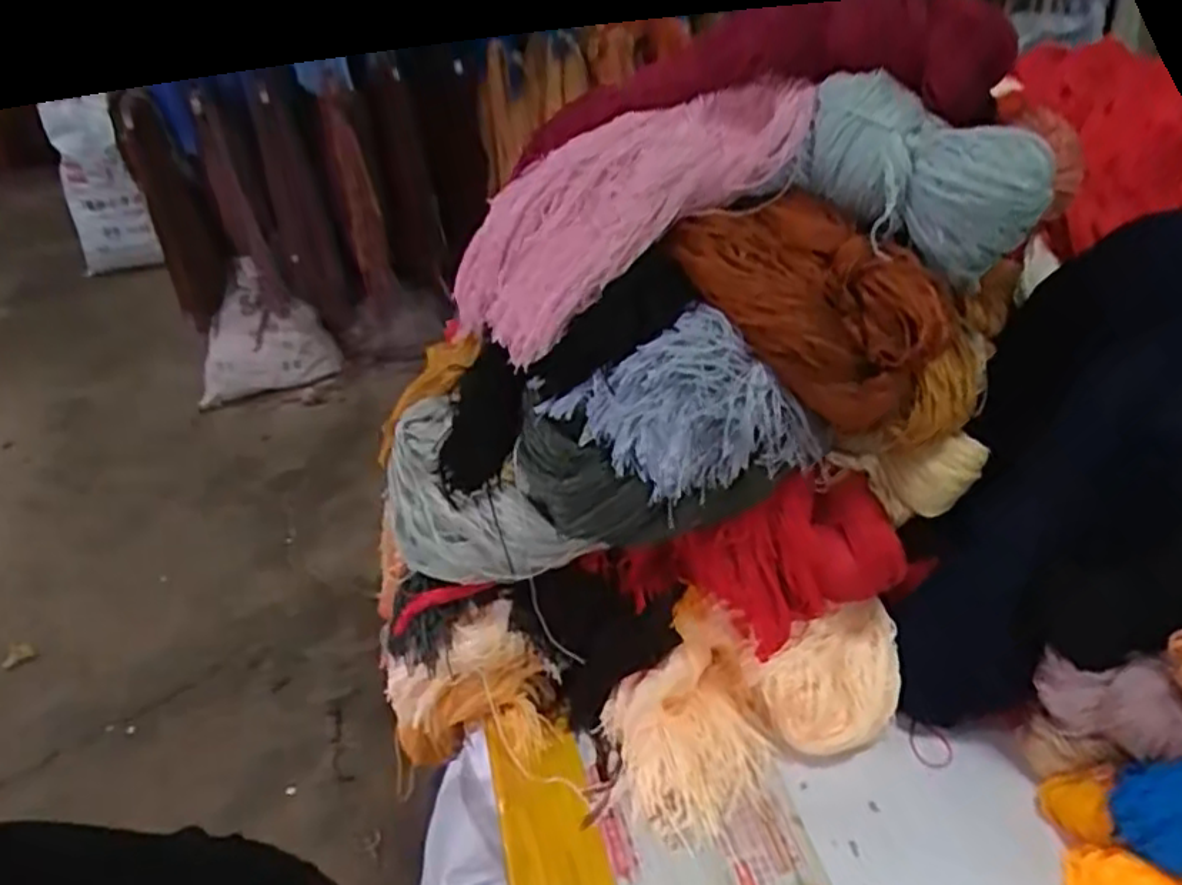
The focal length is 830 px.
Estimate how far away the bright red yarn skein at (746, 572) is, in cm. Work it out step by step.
Edges: (636, 607), (883, 508)
Physical size ≈ 17.9 cm
Apparent size = √((883 - 636)² + (607 - 508)²) = 266 px
Depth = focal length · physical size / apparent size = 830 · 17.9 / 266 = 55.9 cm
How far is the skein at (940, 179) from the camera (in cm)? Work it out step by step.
Edges: (812, 126), (1041, 220)
Physical size ≈ 15.0 cm
Apparent size = √((1041 - 812)² + (220 - 126)²) = 248 px
Depth = focal length · physical size / apparent size = 830 · 15.0 / 248 = 50.2 cm
